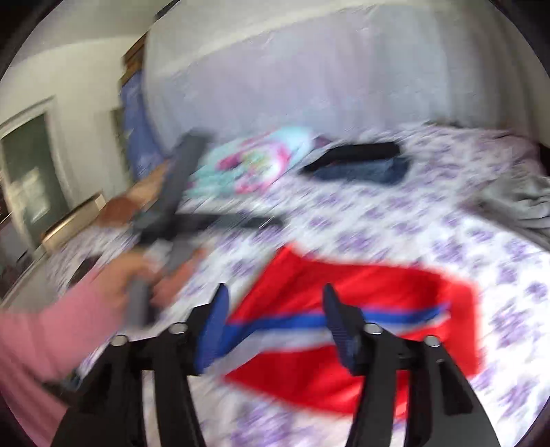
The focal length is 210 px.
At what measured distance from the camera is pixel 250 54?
0.679m

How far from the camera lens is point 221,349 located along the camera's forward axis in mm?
206

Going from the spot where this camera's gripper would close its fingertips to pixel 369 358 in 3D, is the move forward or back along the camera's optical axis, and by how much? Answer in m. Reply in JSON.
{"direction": "back", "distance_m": 0.065}

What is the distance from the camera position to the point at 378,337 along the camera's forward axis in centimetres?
6.9

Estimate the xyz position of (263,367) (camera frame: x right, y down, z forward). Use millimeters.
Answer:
(-12, 130, 178)

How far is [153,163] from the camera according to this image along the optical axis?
1.330m

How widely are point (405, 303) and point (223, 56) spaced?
1.121 meters

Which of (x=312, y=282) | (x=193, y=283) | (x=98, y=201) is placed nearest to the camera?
(x=312, y=282)

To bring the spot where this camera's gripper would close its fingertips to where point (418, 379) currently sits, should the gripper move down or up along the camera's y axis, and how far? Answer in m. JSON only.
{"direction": "down", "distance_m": 0.018}

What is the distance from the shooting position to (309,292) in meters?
0.227

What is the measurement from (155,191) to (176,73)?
70.3 cm

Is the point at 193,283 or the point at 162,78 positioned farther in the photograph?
the point at 162,78

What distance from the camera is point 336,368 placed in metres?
0.155

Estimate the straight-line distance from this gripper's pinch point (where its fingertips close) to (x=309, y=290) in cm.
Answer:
11.0

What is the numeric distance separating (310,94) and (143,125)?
4.191ft

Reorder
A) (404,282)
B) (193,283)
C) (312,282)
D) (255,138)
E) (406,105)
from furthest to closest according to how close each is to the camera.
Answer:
(255,138) > (406,105) > (193,283) > (312,282) > (404,282)

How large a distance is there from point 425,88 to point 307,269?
77.1cm

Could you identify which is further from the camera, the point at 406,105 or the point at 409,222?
the point at 406,105

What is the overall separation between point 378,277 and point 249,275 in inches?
7.51

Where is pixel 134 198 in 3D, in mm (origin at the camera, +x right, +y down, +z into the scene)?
(-552, -140, 687)

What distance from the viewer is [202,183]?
2.247ft

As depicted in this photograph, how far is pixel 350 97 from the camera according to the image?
2.170ft

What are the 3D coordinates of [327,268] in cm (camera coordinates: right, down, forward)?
(6.4, 4.2, 25.5)

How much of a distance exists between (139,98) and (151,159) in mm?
540

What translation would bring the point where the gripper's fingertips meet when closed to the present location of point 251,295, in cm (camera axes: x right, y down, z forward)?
(-3.4, 4.4, 14.4)

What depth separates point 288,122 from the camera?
83.8cm

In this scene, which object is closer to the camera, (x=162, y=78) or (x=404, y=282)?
(x=404, y=282)
